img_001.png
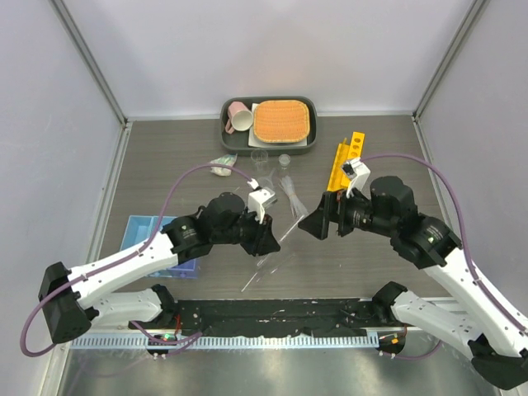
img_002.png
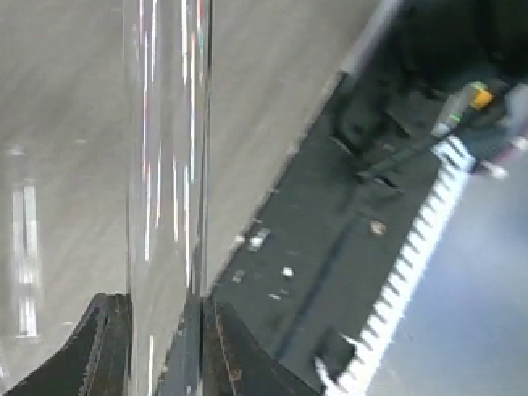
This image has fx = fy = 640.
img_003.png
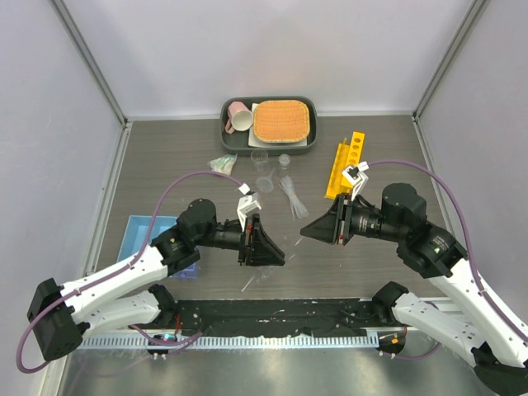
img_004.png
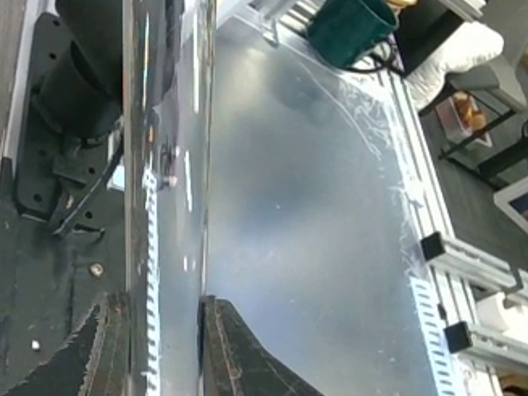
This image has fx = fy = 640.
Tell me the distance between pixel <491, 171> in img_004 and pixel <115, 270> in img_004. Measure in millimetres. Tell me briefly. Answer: Roughly 3435 mm.
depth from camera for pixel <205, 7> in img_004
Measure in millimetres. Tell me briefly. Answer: The depth is 137 mm.
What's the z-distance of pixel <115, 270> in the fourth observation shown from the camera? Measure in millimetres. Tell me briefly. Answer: Roughly 449 mm.
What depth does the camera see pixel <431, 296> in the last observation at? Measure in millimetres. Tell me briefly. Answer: It's 744 mm away.
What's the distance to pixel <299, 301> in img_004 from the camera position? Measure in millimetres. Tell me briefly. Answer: It's roughly 577 mm from the lens.
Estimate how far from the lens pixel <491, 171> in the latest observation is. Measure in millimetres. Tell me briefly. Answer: Maybe 3613 mm.
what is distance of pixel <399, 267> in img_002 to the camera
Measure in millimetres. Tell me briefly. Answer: About 437 mm from the camera.
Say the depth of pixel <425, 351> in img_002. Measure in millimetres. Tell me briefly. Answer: It's about 444 mm away.
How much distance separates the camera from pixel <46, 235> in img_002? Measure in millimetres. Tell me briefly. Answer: Maybe 306 mm.
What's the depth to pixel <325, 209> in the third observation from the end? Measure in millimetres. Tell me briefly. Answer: 408 mm or so.
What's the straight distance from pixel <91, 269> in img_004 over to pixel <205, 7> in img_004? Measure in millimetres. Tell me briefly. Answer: Straight line: 328 mm.
